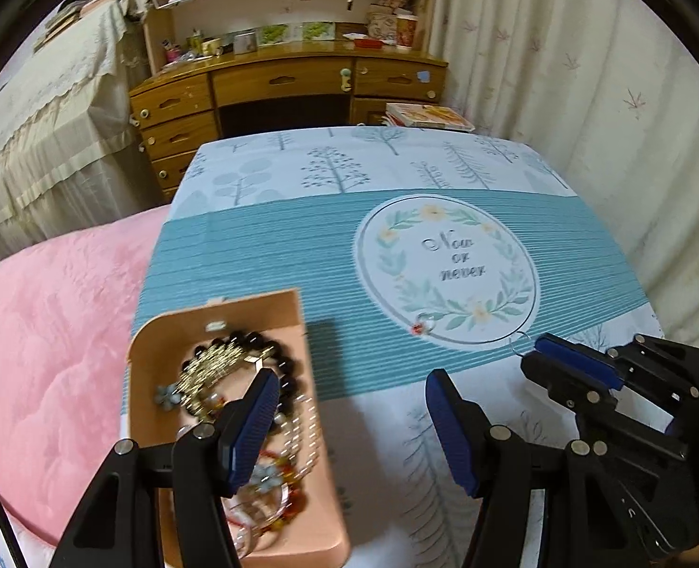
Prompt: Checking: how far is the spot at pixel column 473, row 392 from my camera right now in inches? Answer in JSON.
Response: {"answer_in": 7.9}

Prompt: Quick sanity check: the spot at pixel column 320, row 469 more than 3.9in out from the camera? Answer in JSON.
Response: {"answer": true}

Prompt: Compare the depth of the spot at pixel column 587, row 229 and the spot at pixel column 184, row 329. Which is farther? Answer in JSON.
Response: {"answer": "spot at pixel column 587, row 229"}

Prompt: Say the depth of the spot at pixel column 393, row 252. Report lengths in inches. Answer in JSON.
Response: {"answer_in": 11.1}

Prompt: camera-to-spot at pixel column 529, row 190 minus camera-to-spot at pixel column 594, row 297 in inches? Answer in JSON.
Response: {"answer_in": 4.8}

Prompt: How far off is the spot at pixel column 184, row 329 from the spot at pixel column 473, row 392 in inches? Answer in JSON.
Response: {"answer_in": 9.0}

